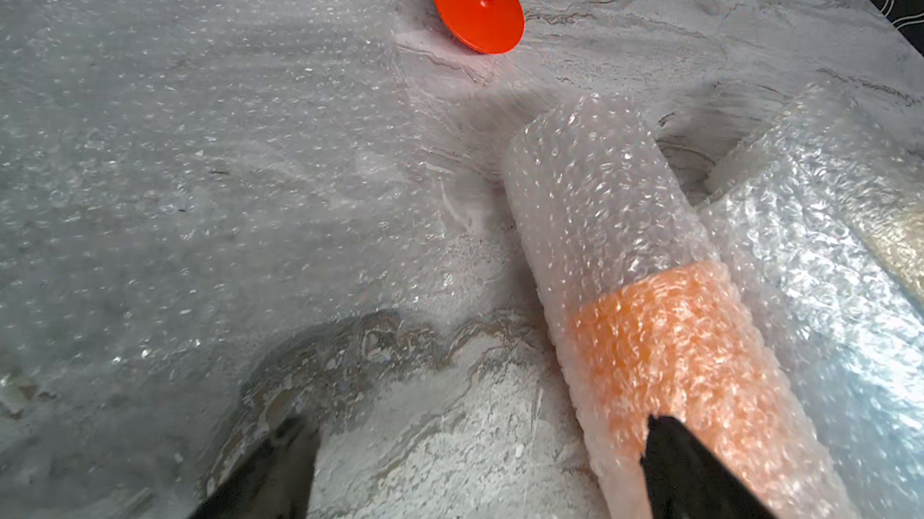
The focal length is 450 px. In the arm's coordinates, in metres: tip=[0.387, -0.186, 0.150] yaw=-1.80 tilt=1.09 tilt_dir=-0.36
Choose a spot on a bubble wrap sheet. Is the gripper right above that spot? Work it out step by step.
Bubble wrap sheet: pixel (658, 341)
Going straight down, the gripper lands at: (410, 491)
Gap right in the image ≈ 0.087 m
Gap up in the image ≈ 0.046 m
Image right, in the arm's axes = (cos(yaw), sin(yaw)) = (cos(-1.80), sin(-1.80)) = (-0.227, -0.974)
Image up, in the arm's axes = (-sin(yaw), cos(yaw)) = (0.974, -0.227)
Move = gap right · image right + gap up · image up = 0.087 · (-0.227, -0.974) + 0.046 · (0.974, -0.227) = (0.025, -0.095) m
New position = tip + move = (0.387, -0.186) + (0.025, -0.095) = (0.412, -0.281) m
Distance to move = √(0.025² + (-0.095)²) = 0.098 m
Lined up (within 0.02 m)? 0.098 ≥ 0.02, so no
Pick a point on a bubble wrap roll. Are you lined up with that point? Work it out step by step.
Bubble wrap roll: pixel (913, 223)
Going straight down, the gripper lands at: (410, 491)
Gap right in the image ≈ 0.258 m
Gap up in the image ≈ 0.118 m
Image right, in the arm's axes = (cos(yaw), sin(yaw)) = (cos(-1.80), sin(-1.80)) = (-0.227, -0.974)
Image up, in the arm's axes = (-sin(yaw), cos(yaw)) = (0.974, -0.227)
Move = gap right · image right + gap up · image up = 0.258 · (-0.227, -0.974) + 0.118 · (0.974, -0.227) = (0.056, -0.278) m
New position = tip + move = (0.387, -0.186) + (0.056, -0.278) = (0.443, -0.464) m
Distance to move = √(0.056² + (-0.278)²) = 0.284 m
Lined up (within 0.02 m)? 0.284 ≥ 0.02, so no
